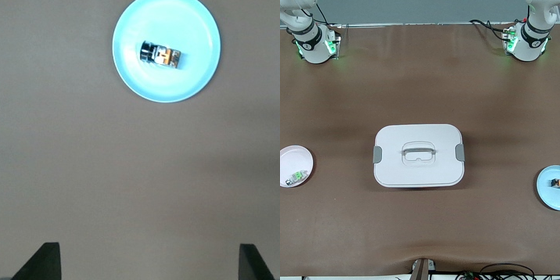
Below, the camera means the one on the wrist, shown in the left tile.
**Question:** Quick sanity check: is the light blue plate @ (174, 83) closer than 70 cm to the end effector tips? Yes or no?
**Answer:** yes

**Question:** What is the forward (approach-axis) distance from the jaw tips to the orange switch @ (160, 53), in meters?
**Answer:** 0.358 m in the pointing direction.

